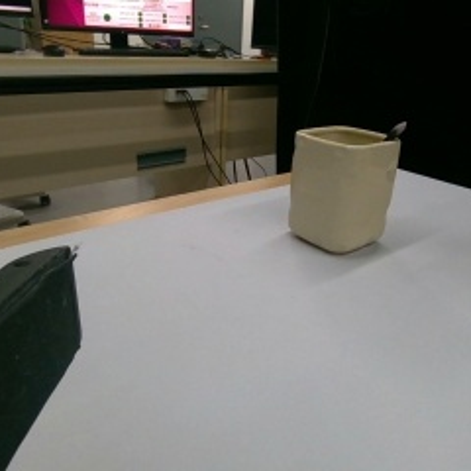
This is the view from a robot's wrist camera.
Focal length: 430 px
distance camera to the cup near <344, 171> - 0.377 meters
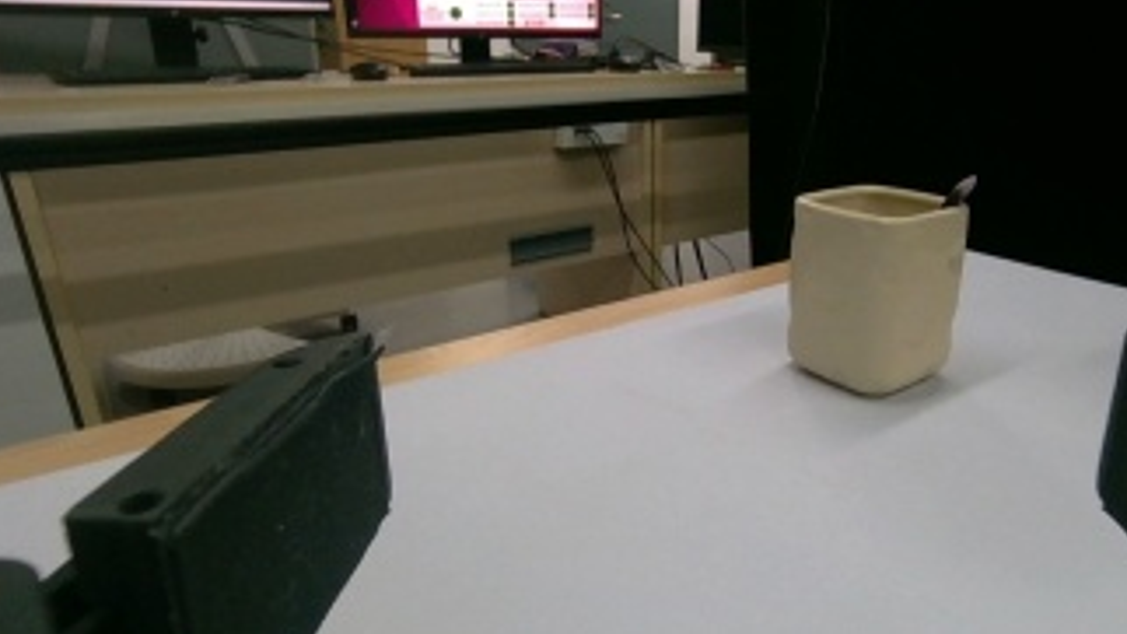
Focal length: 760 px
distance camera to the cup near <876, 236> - 0.408 meters
